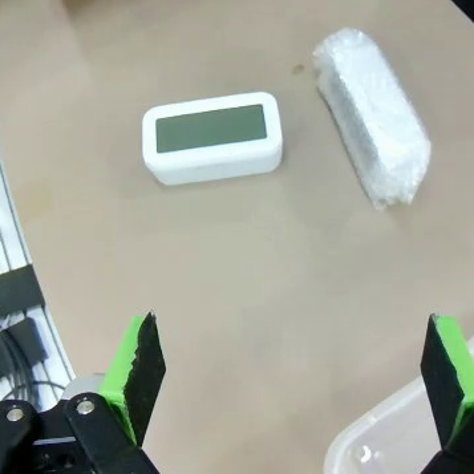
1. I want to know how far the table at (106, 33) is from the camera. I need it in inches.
Roughly 21.4 in.
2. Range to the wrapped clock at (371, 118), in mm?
Looks like 375 mm.
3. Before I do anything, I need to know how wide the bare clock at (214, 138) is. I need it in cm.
Around 7.3 cm across.
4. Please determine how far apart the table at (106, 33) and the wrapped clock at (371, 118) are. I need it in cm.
It's about 34.5 cm.
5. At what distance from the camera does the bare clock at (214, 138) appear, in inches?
It's 16.4 in away.
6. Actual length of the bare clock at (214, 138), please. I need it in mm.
123 mm or so.
